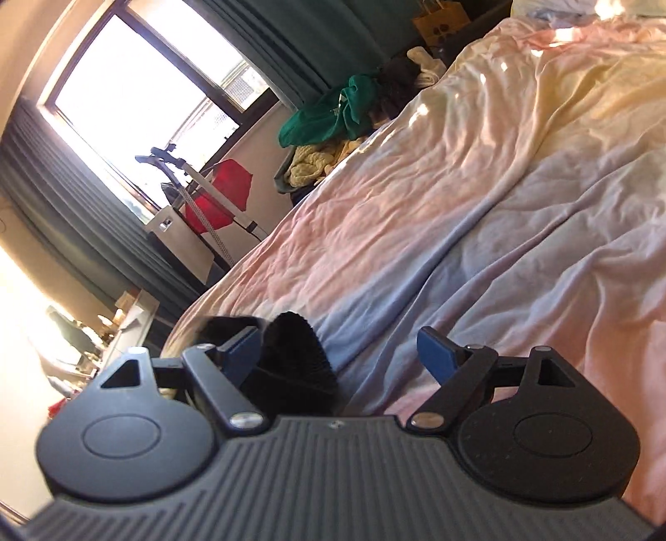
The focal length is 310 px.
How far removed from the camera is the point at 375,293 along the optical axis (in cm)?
34.8

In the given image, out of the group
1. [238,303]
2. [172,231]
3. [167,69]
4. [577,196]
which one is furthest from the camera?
[167,69]

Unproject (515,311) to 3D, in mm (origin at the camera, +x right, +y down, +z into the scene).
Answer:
(137, 38, 213)

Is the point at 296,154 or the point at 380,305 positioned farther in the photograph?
the point at 296,154

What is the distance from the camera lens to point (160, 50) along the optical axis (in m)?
1.375

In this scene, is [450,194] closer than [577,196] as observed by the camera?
No

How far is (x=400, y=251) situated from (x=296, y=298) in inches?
7.20

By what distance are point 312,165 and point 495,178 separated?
49.52 inches

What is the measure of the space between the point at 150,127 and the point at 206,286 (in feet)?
4.326

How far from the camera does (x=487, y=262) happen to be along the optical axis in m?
0.264

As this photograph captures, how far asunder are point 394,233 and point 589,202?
25.0 cm

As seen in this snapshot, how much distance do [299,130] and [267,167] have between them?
1.493ft

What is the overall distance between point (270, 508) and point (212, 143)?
80.97 inches

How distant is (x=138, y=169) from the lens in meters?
1.702

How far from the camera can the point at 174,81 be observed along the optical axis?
1.511m

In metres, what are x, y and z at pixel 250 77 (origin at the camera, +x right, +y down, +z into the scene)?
(-0.549, -1.138, 1.593)

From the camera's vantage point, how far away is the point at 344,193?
0.582 metres

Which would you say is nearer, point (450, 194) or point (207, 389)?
point (207, 389)

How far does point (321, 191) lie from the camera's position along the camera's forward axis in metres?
0.635

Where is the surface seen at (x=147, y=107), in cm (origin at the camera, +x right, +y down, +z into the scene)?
(-126.3, -101.9, 154.7)

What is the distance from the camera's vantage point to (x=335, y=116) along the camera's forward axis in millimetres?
1477

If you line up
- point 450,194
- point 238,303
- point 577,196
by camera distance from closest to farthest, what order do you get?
point 577,196
point 450,194
point 238,303

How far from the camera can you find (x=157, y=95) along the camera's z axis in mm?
1527
